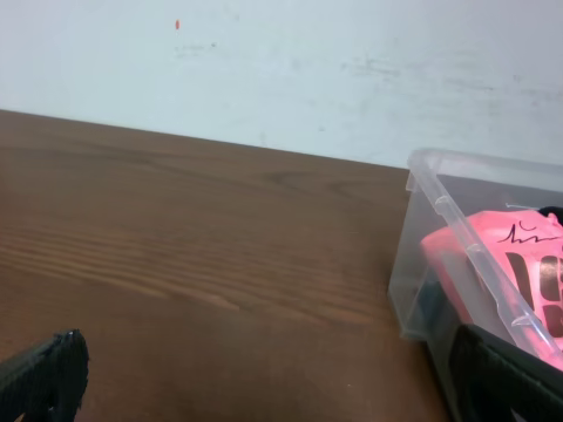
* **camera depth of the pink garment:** 9 inches
